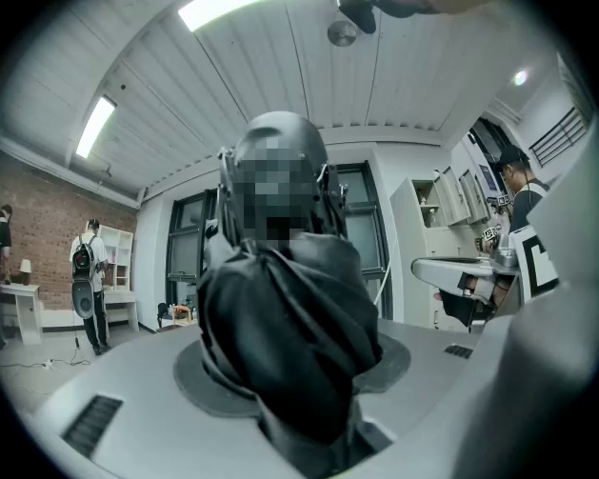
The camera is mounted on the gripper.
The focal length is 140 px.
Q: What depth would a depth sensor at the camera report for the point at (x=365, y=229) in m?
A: 1.72 m
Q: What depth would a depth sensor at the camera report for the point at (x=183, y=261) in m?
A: 2.09 m
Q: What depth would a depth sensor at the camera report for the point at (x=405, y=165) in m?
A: 1.44 m
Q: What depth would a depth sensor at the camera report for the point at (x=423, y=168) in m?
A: 1.39 m
